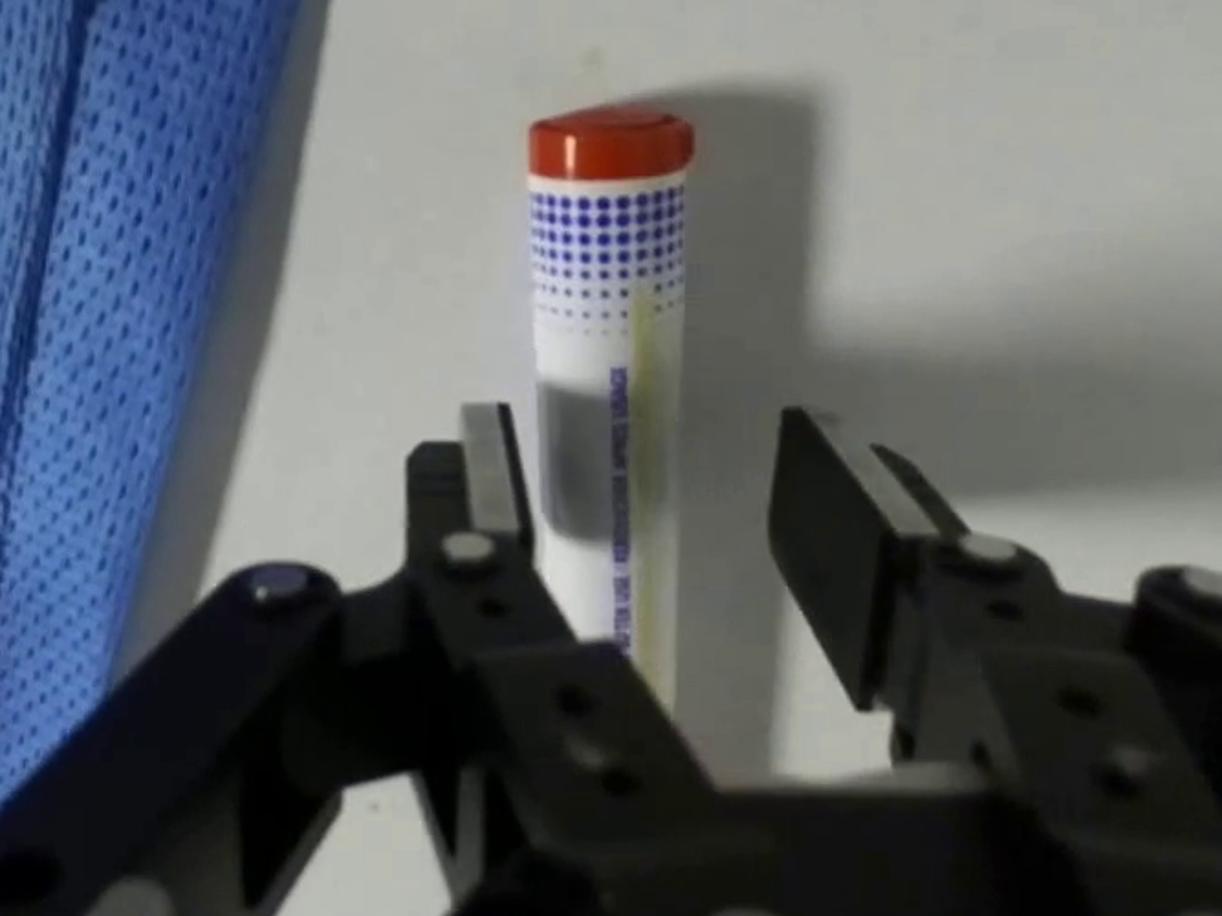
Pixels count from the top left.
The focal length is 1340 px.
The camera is 7.3 inches above the table.
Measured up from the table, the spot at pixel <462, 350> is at 0.0 inches.
